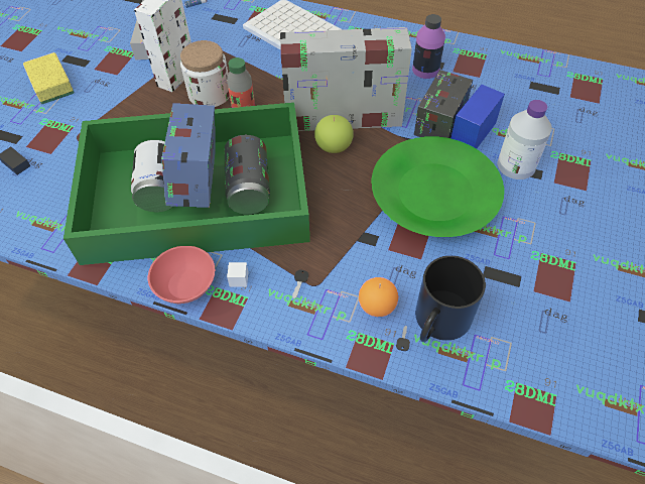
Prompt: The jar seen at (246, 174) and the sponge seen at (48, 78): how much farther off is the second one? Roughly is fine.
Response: 0.22 m

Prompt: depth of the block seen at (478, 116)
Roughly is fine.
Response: 1.08 m

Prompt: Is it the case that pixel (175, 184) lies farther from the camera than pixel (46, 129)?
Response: no

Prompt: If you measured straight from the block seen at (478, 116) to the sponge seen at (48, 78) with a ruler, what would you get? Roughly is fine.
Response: 0.84 m

